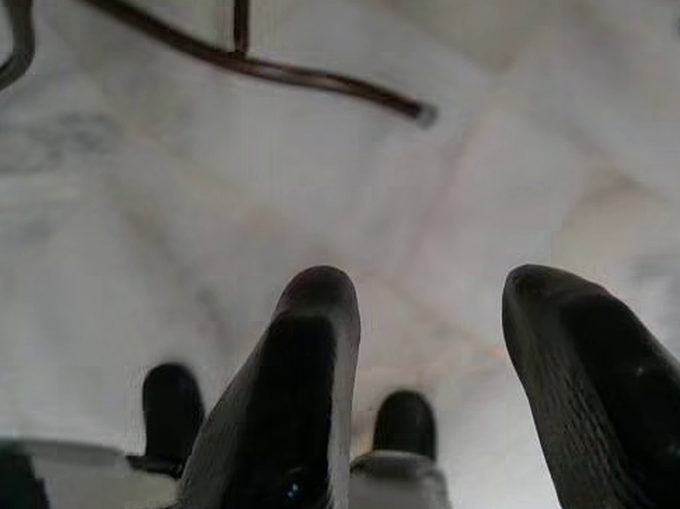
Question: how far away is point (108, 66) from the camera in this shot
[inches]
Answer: Point (108, 66) sits about 31.9 inches away.

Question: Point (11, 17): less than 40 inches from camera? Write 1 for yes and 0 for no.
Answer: 1

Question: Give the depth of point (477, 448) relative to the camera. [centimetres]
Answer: Estimated at 62.1 centimetres.

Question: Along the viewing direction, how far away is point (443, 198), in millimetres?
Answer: 668 millimetres or so.

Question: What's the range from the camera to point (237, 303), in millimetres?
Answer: Approximately 692 millimetres.

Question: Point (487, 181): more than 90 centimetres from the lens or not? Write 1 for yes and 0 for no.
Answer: 0

